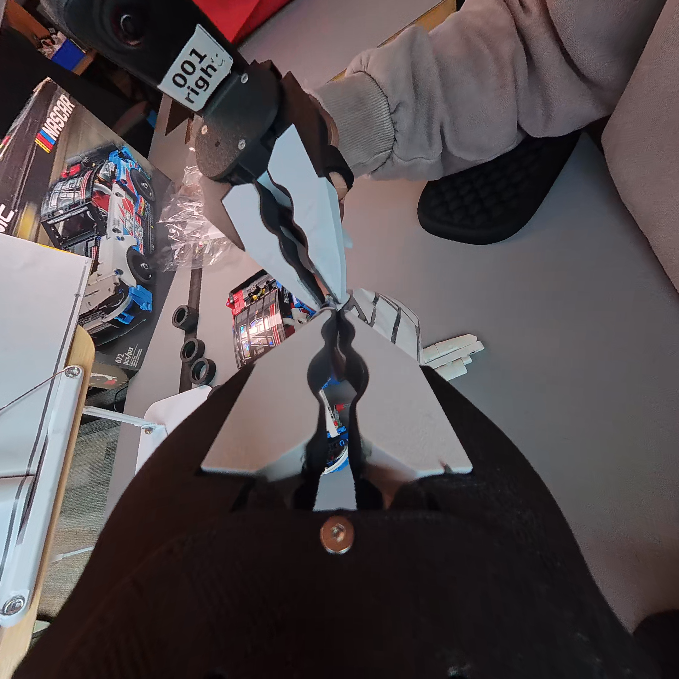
Operator: depth from camera for the point at (x=72, y=74)
Robot: Around 0.975 m
Operator: What depth does the camera see the point at (x=299, y=596) at?
Robot: Around 0.043 m
Operator: How far is the point at (x=614, y=1) from where the picture was taken?
Robot: Around 0.204 m
Operator: Need depth of the point at (x=318, y=34) from the camera.
Robot: Around 0.568 m
Operator: Can you tell how far the point at (x=650, y=240) is from the camera?
Robot: Around 0.239 m
Operator: For this image, is the point at (x=459, y=15) less than 0.5 m away from the camera?
Robot: Yes
